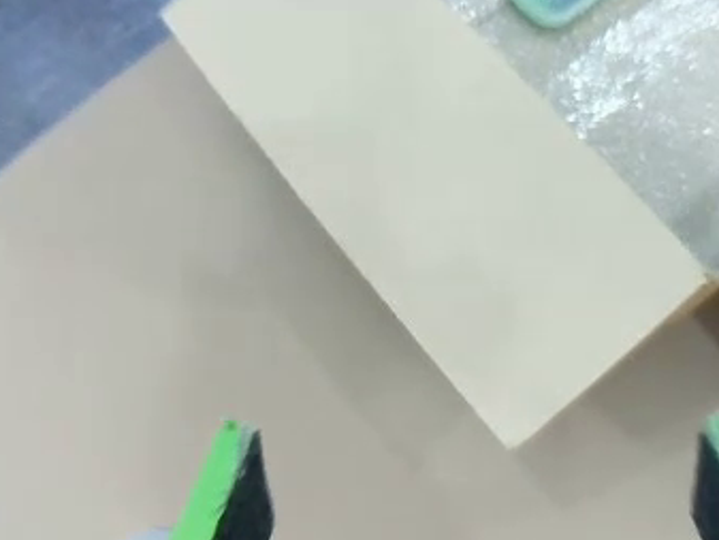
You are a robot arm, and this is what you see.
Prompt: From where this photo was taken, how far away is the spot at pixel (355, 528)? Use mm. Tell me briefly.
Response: It's about 425 millimetres away.

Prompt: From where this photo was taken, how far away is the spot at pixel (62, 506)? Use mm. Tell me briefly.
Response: Close to 452 millimetres.

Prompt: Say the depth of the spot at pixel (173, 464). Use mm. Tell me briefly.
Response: Its depth is about 449 millimetres.

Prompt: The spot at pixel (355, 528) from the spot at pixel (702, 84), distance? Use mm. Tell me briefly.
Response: My estimate is 351 millimetres.

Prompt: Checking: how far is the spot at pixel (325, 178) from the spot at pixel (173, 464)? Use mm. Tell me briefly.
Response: About 194 millimetres.

